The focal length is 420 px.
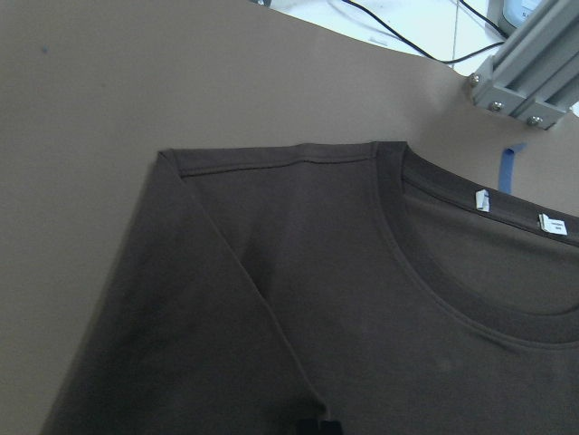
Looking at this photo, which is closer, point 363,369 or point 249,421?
point 249,421

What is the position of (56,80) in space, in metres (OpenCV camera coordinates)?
(-0.144, -0.086, 0.259)

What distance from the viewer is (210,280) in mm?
225

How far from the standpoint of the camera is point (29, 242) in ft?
0.71

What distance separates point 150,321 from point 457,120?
254 millimetres

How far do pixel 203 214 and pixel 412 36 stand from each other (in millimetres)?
393

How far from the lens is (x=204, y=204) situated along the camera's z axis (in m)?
0.24

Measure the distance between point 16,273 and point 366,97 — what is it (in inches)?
9.64

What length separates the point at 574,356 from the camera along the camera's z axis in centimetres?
25.8

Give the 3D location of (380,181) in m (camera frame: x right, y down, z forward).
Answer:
(0.060, -0.025, 0.279)

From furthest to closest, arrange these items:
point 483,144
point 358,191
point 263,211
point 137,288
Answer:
point 483,144, point 358,191, point 263,211, point 137,288

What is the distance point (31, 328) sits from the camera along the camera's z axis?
0.20 metres

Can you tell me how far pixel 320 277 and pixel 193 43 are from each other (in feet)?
0.61

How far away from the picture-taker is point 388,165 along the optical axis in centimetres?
28.5

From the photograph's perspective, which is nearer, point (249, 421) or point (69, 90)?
point (249, 421)

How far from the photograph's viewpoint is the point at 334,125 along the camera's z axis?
290mm

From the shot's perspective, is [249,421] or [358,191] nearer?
[249,421]

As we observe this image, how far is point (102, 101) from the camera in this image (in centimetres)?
26.0

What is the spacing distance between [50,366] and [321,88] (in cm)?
23.6

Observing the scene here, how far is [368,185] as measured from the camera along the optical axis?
0.906ft

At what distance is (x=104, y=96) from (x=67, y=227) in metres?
0.09

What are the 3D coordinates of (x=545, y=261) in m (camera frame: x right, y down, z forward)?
(0.171, 0.028, 0.282)

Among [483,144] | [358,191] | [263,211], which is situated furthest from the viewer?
[483,144]
